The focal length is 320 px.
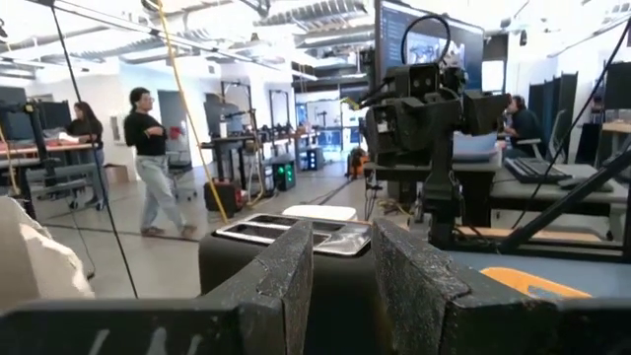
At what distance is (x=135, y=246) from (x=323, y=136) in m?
3.58

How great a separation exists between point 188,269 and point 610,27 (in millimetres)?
6153

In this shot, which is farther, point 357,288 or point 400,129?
point 400,129

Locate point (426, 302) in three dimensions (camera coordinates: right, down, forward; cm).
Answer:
(2.4, 2.7, 7.1)

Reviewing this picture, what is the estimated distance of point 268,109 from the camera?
18.100 ft

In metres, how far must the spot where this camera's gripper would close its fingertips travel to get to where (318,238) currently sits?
0.26

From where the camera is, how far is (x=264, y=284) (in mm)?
64

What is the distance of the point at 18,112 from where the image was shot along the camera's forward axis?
2.06 m

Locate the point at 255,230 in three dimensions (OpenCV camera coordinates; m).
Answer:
(-0.079, 0.062, 0.404)

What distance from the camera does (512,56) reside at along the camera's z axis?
498.1 cm

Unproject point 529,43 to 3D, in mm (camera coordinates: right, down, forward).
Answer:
(3269, -2122, 4880)

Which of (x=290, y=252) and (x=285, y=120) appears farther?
(x=285, y=120)

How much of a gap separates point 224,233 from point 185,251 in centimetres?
290.8

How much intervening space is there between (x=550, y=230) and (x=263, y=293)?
37.40 inches

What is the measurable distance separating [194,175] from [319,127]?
7.270 feet

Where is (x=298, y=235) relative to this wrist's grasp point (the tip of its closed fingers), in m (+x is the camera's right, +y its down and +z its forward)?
(-0.016, -0.003, -0.016)

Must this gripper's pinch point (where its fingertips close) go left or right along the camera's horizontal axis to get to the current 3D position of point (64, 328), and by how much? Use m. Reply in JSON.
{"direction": "left", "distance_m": 0.038}

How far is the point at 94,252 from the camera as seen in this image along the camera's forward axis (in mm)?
3053

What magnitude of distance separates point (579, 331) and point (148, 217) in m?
4.07

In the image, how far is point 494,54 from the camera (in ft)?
16.59

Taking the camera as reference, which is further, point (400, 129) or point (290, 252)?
point (400, 129)

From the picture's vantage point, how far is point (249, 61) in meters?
5.30

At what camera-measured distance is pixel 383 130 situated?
384mm

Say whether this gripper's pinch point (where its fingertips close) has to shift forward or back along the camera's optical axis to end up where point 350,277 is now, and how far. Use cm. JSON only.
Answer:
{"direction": "forward", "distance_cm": 19.8}

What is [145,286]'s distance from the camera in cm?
238.1

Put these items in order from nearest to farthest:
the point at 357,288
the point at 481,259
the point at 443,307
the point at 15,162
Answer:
the point at 443,307 → the point at 357,288 → the point at 481,259 → the point at 15,162

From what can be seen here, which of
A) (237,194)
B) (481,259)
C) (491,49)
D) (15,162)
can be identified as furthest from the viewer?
(491,49)
